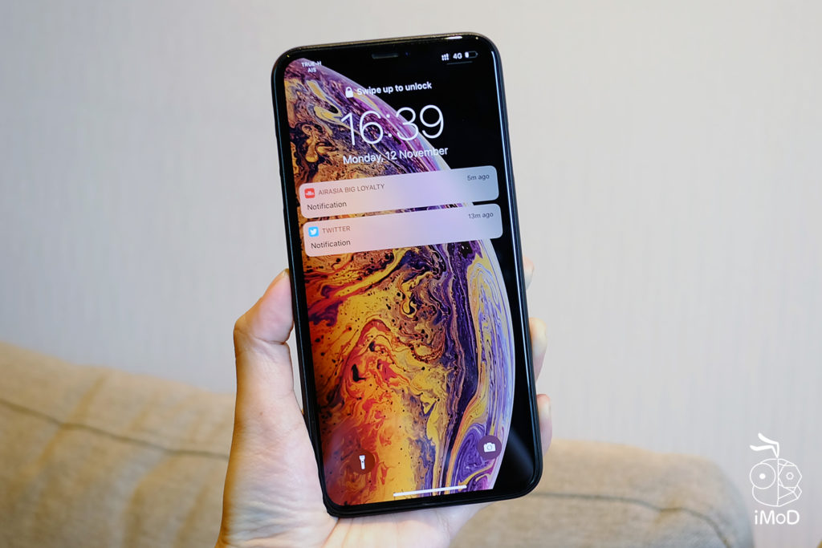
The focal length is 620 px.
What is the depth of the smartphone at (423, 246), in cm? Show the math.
Edges: (384, 38), (429, 507)
Real span across the line of sight ≈ 15.8 cm
Span in the image = √((429 - 384)² + (507 - 38)²) = 471 px
Depth = focal length · real span / span in the image = 620 · 15.8 / 471 = 20.8 cm
